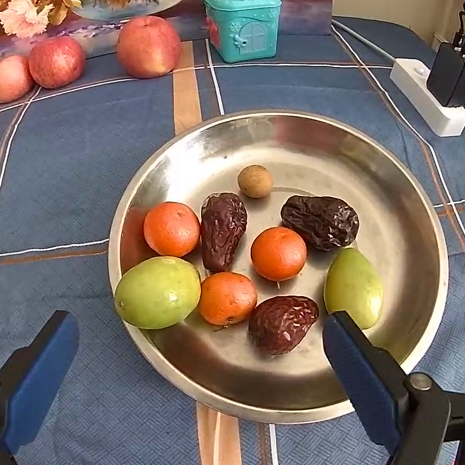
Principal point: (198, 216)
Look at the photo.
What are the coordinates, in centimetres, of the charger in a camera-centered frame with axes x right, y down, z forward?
[26.1, -15.4, 22.9]
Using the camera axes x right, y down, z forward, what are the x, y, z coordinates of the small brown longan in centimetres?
[4.2, -3.3, 24.1]
